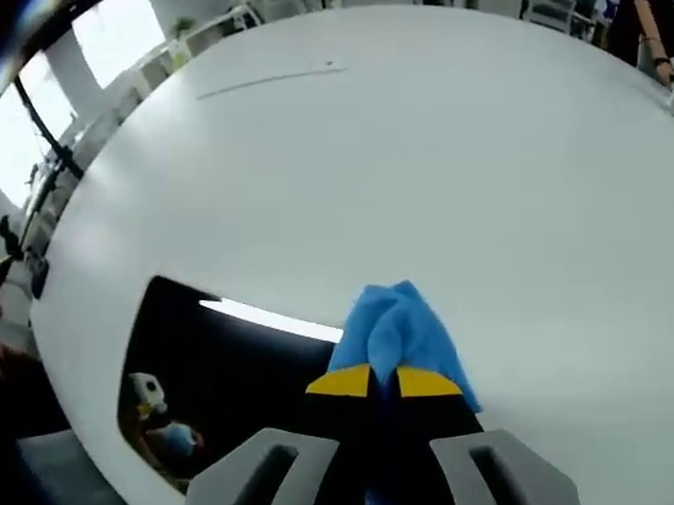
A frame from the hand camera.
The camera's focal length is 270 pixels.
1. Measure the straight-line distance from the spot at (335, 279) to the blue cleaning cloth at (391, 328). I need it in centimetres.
6 cm
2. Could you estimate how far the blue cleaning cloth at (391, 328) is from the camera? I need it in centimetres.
11 cm
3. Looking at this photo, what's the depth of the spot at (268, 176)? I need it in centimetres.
22 cm
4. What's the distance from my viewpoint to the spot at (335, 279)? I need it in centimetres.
16 cm
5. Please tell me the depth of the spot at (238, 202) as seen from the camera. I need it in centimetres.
22 cm
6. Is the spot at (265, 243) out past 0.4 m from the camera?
No
